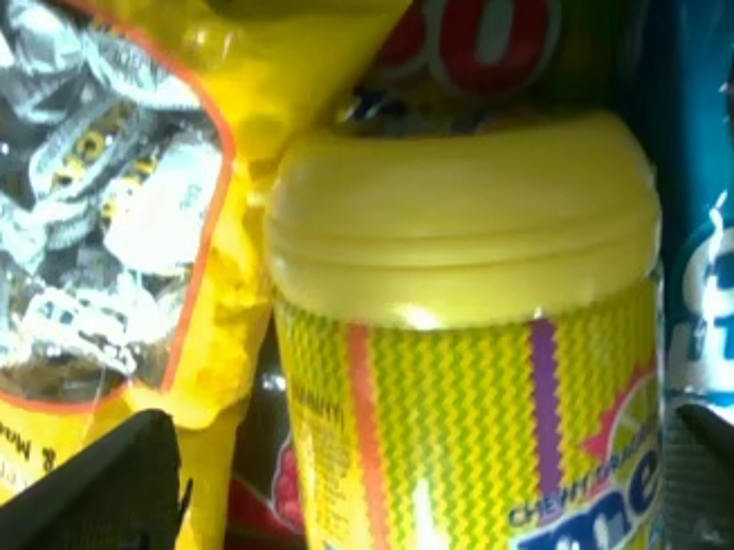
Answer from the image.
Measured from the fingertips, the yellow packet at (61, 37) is 0.08 m away.
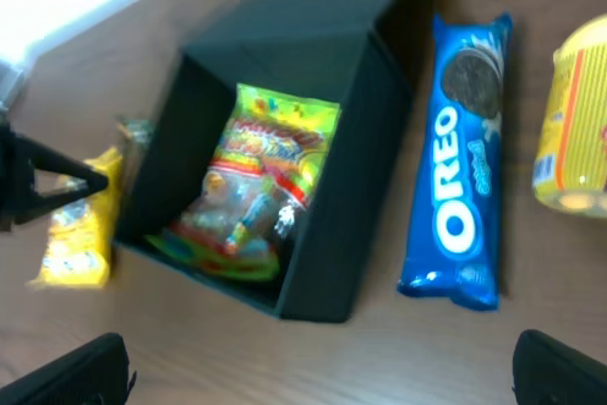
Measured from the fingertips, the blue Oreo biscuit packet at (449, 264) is 0.15 m away.
